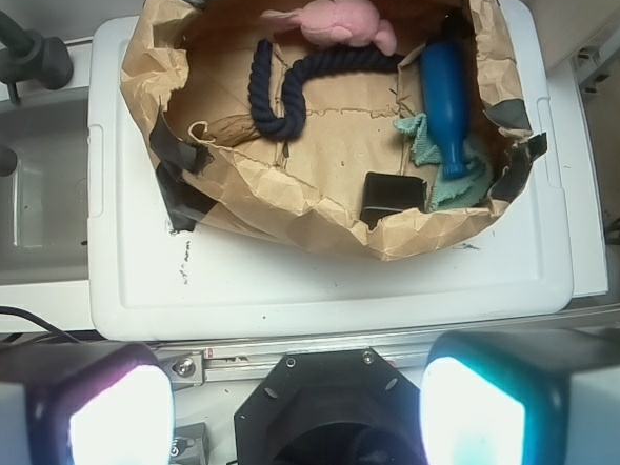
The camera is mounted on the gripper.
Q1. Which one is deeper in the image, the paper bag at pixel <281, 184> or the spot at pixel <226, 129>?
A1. The spot at pixel <226, 129>, I'd say.

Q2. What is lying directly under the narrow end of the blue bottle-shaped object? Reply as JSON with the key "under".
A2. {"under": "teal cloth"}

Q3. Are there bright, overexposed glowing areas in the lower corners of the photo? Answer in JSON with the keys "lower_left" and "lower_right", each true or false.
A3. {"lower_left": true, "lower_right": true}

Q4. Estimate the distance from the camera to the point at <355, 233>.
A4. 18.6 centimeters.

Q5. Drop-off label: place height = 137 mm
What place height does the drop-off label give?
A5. 137 mm

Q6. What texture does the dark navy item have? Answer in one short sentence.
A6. It has a twisted, ridged rope texture.

